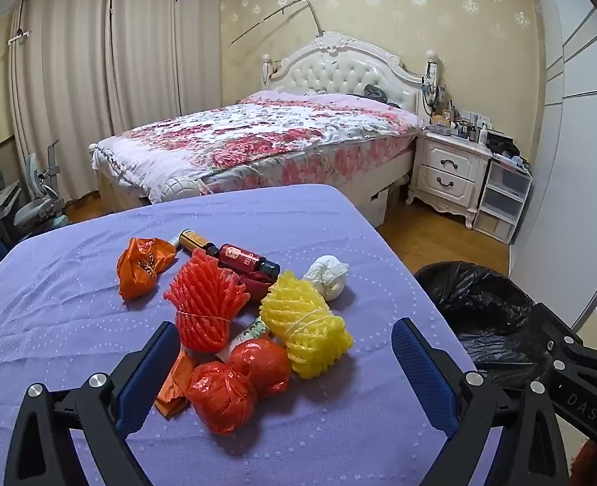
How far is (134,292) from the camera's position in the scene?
237 mm

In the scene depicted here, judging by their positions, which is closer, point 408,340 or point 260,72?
point 408,340

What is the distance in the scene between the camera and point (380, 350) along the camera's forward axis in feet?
0.66

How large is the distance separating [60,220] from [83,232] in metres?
1.94

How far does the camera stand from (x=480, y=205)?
147.4 centimetres

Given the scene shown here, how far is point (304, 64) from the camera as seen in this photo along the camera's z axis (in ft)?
7.16

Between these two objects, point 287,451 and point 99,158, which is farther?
point 99,158

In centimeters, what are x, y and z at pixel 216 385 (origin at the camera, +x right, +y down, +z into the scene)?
(-5.0, 8.8, 14.1)

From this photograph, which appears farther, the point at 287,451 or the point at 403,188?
the point at 403,188

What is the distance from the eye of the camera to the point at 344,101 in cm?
172.2

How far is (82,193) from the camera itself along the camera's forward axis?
2.00 m

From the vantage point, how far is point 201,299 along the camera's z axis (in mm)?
185

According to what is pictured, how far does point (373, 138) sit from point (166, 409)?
1.24m

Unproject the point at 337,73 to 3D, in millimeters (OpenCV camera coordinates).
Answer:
(370, -1537, 2008)

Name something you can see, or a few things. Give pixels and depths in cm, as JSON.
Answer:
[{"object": "bench", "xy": [68, 306], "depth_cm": 22.4}]

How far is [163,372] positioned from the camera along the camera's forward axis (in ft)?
0.28

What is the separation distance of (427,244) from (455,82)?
1.33 m

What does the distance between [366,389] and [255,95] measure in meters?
2.66
